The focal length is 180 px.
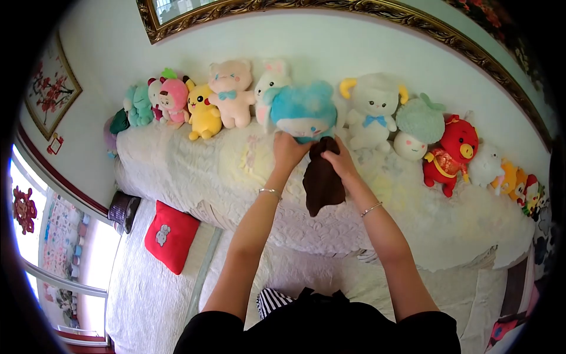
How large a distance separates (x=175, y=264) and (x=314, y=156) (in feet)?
3.189

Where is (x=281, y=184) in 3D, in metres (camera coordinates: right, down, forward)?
(-0.017, 0.007, 0.425)

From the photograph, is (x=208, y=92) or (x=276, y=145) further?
(x=208, y=92)

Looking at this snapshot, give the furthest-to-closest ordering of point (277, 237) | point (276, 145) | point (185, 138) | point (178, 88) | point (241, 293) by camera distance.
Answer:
point (277, 237)
point (185, 138)
point (178, 88)
point (276, 145)
point (241, 293)

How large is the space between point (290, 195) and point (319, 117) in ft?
0.975

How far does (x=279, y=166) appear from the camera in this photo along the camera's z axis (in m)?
0.430

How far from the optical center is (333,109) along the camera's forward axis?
356 mm

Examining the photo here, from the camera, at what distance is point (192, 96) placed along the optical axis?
561 millimetres

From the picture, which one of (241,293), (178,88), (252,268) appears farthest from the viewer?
(178,88)

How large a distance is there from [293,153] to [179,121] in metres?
0.577

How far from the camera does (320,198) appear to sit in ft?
1.507

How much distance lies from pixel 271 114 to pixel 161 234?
981 millimetres

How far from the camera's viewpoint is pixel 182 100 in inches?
22.65

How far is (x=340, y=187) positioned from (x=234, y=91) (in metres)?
0.430

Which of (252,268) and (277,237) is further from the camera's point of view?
(277,237)

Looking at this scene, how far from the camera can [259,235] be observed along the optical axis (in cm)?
36.7

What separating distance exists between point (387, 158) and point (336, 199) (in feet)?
0.766

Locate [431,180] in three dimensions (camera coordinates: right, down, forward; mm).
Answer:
(518, -4, 506)

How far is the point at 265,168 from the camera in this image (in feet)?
1.887

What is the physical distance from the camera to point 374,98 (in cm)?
39.8

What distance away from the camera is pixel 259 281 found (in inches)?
33.64

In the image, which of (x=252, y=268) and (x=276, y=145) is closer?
(x=252, y=268)

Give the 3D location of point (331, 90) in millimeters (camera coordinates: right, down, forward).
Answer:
(89, -188, 333)
